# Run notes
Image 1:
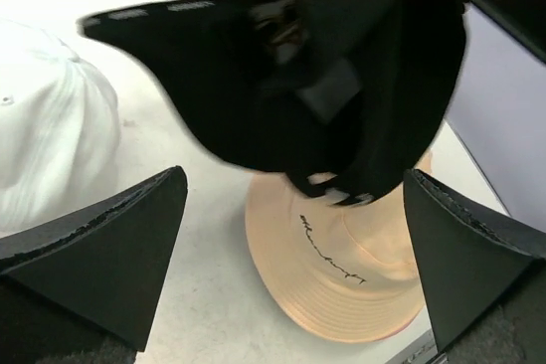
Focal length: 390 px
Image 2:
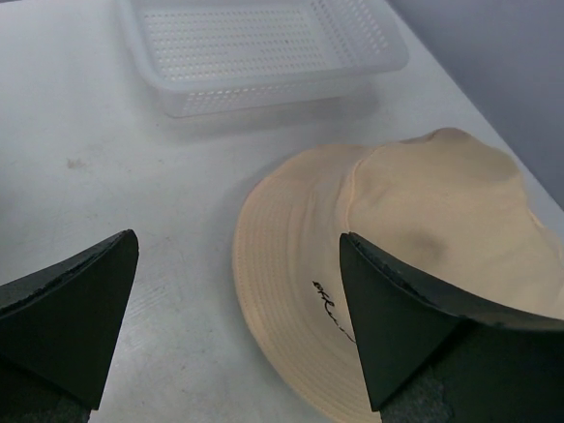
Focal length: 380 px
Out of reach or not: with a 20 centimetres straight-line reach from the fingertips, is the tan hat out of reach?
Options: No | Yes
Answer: No
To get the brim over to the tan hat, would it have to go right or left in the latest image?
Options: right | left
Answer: right
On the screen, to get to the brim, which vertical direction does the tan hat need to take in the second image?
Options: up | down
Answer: down
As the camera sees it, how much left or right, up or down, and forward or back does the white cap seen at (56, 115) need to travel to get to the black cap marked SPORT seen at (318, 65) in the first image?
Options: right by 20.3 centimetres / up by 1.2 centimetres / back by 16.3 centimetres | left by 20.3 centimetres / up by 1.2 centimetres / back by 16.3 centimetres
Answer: right by 20.3 centimetres / up by 1.2 centimetres / back by 16.3 centimetres
